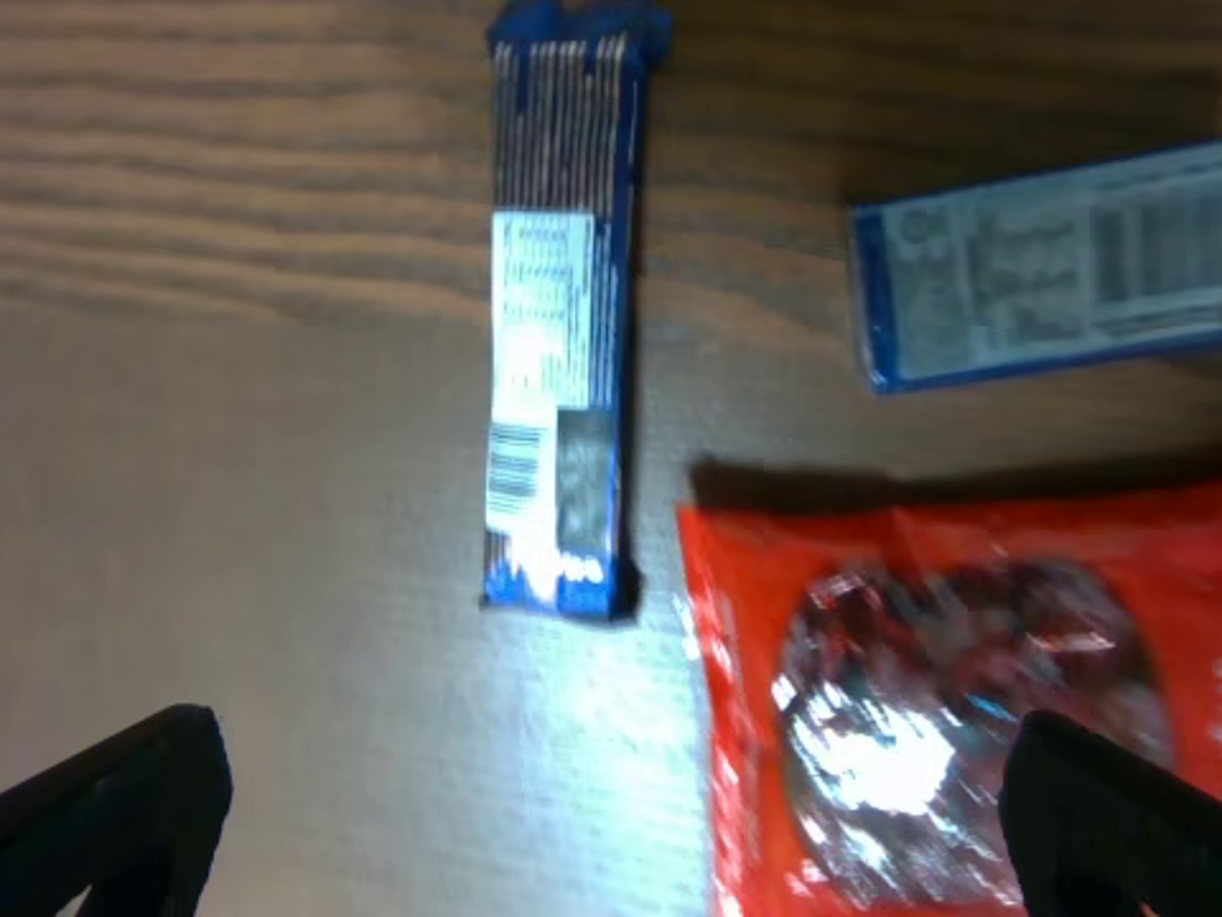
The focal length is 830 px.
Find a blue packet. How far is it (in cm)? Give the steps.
Location: (1085, 266)
Edge pixels: (1053, 170), (1082, 362)
Size in pixels = sqrt((1082 - 1053)**2 + (362 - 170)**2) = 194 px
Actual size ~ 3.7 cm
Distance = focal length * actual size / size in pixels = 830 * 3.7 / 194 = 15.8 cm
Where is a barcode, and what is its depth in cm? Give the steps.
Location: (1164, 230)
Edge pixels: (1158, 192), (1171, 293)
Size in pixels = sqrt((1171 - 1158)**2 + (293 - 192)**2) = 102 px
Actual size ~ 1.9 cm
Distance = focal length * actual size / size in pixels = 830 * 1.9 / 102 = 15.5 cm
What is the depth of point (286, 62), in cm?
19.5
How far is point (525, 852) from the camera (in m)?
0.231
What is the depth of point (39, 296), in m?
0.217
